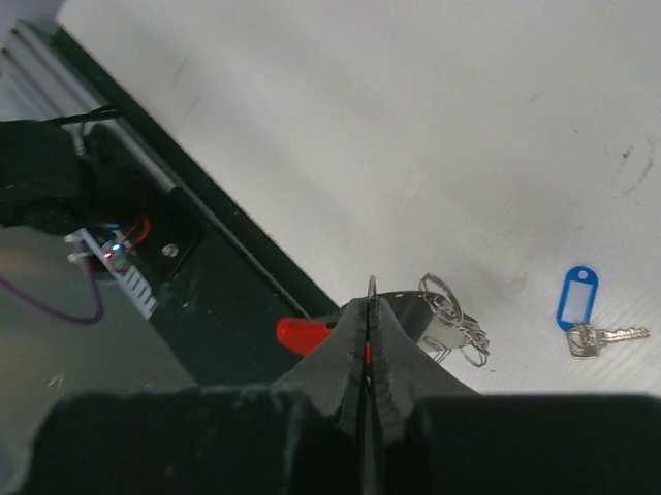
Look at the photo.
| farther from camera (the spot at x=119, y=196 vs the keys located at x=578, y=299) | the spot at x=119, y=196 |
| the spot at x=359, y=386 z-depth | 81 mm |
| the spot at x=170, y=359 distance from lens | 468 mm |
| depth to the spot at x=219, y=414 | 33 mm |
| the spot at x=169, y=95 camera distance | 484 mm |
